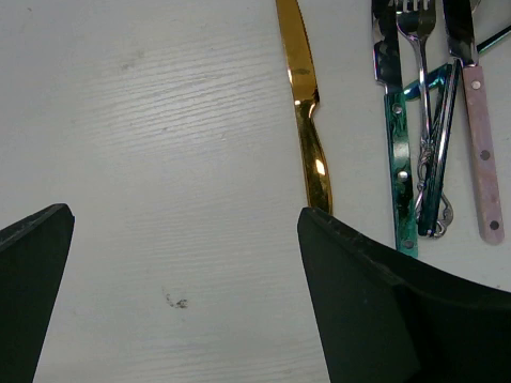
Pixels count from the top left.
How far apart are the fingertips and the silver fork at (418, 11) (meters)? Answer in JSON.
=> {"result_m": 0.247}
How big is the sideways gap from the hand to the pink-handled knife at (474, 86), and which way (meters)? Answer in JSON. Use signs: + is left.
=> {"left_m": -0.189}
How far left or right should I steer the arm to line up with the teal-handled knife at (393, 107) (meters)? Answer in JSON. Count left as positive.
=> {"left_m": -0.138}
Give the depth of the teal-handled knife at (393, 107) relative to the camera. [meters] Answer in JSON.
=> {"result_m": 0.286}
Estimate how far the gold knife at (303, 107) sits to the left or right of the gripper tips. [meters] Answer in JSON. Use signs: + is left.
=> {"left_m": -0.079}
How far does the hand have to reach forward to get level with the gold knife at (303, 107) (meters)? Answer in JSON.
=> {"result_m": 0.142}
